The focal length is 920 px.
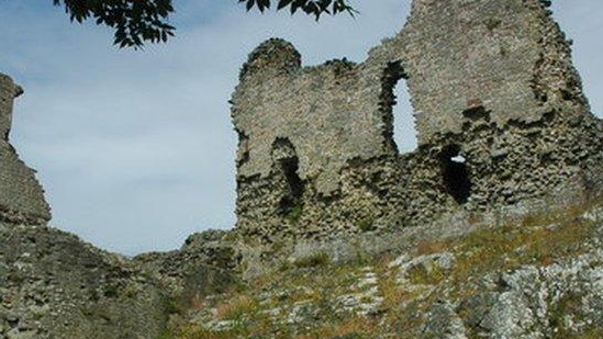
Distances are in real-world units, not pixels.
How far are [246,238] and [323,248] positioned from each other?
2.51 m

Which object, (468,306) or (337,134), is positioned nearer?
(468,306)

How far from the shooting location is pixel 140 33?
8432 mm

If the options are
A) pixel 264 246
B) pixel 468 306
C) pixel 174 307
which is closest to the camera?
pixel 468 306

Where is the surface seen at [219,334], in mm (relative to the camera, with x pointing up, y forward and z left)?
(-3539, 19480, 1768)

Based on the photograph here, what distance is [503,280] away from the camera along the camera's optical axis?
1670 cm

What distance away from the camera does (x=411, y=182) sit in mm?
24077

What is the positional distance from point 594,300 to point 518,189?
6772 millimetres

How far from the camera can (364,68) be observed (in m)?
26.0

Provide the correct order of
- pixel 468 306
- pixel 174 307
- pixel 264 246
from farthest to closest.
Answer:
pixel 264 246 → pixel 174 307 → pixel 468 306

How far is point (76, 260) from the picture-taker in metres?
19.5

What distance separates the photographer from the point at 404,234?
2348 cm

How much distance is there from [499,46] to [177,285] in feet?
33.0

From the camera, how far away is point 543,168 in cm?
2205

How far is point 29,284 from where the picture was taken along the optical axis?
18669 mm

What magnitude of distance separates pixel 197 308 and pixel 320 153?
637 cm

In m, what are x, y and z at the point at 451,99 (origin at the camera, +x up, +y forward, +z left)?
(1.80, 24.06, -3.86)

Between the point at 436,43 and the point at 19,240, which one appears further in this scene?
the point at 436,43

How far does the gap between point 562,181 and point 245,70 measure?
1079 cm

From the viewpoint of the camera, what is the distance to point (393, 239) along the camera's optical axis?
77.3 feet

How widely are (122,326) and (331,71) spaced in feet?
34.0

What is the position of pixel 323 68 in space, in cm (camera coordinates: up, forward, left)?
(291, 2671, -62)

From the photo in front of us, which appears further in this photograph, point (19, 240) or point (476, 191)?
point (476, 191)
